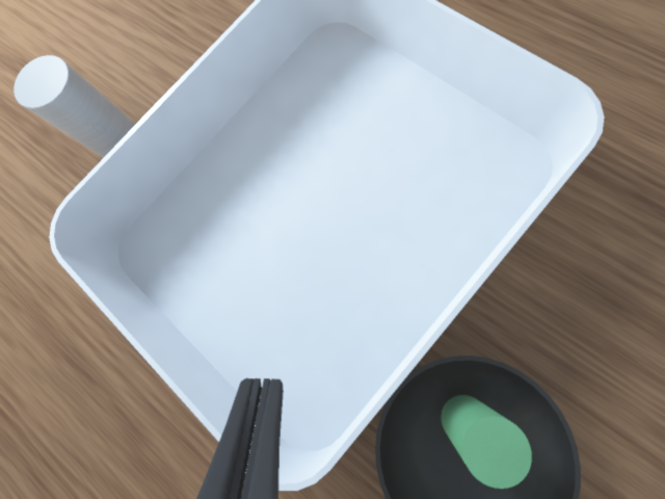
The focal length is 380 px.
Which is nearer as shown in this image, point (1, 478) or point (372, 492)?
point (372, 492)

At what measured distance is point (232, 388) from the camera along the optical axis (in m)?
0.29

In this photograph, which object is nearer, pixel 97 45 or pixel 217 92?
pixel 217 92

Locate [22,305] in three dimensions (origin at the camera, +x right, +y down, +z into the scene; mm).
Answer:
(-272, 49, 337)

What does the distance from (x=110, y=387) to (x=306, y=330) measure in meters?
0.17

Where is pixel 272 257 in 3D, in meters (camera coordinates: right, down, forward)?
(-0.048, 0.006, 0.311)

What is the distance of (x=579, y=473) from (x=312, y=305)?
19.5cm

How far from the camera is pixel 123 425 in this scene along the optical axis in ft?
0.98

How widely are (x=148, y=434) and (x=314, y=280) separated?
174mm

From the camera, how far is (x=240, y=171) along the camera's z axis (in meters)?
0.33

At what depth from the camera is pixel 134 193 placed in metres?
0.32

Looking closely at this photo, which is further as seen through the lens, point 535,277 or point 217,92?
point 217,92

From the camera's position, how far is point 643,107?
0.30 metres

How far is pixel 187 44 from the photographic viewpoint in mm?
379

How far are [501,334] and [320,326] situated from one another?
0.13 meters

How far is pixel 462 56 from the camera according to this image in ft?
0.94

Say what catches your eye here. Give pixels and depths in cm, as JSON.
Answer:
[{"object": "cylinder", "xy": [486, 442], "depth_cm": 18.6}, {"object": "bowl", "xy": [434, 460], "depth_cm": 25.9}, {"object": "bin", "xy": [321, 206], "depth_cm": 31.5}]

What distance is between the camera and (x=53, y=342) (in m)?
0.33
